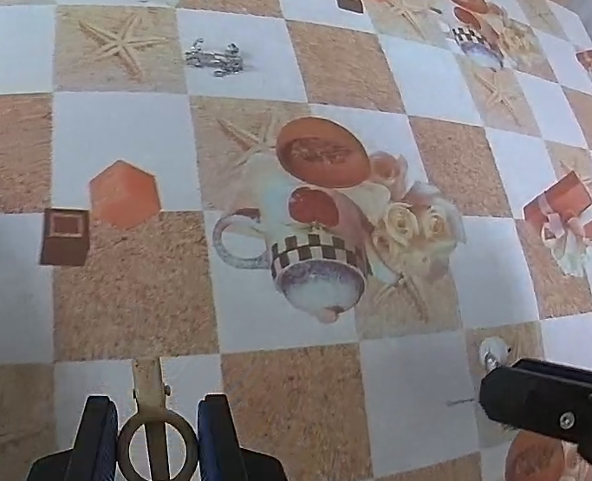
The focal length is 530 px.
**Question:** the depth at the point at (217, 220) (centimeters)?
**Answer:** Measured from the camera, the point at (217, 220) is 24 centimeters away.

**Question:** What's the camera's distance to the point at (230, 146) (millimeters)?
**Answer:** In this image, the depth of the point at (230, 146) is roughly 256 millimeters.

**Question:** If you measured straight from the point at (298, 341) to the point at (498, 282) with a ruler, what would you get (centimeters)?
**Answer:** distance from the point at (298, 341) to the point at (498, 282) is roughly 14 centimeters

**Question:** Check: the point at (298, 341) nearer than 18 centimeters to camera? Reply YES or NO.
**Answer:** NO.

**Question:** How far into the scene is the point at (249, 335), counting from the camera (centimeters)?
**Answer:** The estimated depth of the point at (249, 335) from the camera is 22 centimeters.

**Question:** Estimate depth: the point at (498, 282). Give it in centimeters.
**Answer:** Along the camera's viewing axis, the point at (498, 282) is 29 centimeters out.

